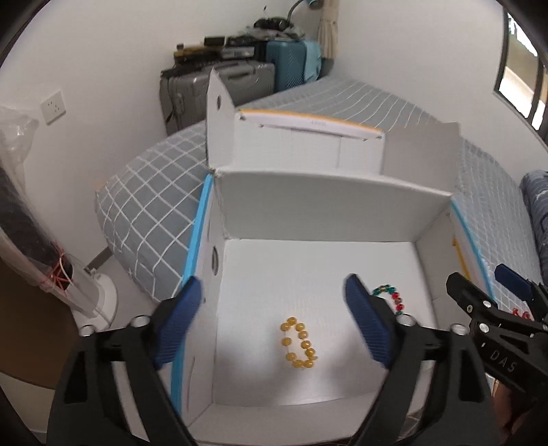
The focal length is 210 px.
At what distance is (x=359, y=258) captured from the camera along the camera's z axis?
0.293 m

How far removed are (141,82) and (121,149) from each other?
0.922 feet

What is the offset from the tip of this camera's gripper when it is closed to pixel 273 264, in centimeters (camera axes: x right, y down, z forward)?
(0.2, 1.7, 14.8)

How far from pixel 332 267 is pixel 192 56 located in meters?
0.836

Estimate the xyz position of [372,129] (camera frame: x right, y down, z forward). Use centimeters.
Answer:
(23.1, -22.3, 41.4)

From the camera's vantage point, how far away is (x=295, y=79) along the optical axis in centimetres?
85.9

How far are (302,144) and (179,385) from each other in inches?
17.06

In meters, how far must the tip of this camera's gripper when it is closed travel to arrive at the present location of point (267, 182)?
0.118

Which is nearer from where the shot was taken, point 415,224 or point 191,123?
point 415,224

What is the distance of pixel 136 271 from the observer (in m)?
0.286

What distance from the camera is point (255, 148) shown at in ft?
1.342

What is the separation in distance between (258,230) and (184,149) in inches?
11.16

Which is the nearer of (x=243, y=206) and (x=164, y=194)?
(x=243, y=206)

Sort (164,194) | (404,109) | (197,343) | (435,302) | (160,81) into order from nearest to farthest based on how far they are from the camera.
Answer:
(197,343), (435,302), (164,194), (160,81), (404,109)

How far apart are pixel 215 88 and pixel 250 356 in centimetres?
31.3

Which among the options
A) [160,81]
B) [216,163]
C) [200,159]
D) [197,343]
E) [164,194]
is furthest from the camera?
[160,81]

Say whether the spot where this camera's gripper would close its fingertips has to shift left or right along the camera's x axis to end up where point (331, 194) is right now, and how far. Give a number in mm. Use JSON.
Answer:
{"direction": "right", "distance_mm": 67}

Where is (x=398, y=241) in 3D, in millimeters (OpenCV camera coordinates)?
(215, 26, 312)

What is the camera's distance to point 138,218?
0.307 m

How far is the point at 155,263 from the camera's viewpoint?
0.269 meters

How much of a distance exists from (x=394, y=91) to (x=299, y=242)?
3.862 ft

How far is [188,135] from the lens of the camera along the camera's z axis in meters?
0.464

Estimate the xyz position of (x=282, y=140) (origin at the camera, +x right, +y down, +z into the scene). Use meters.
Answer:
(0.020, -0.175, 0.408)

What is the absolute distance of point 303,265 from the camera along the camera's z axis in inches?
11.06

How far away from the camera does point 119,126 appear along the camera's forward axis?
58.5 cm

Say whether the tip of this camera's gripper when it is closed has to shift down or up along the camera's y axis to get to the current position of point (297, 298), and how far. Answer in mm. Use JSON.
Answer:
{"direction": "down", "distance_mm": 56}

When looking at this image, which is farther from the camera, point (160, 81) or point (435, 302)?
point (160, 81)
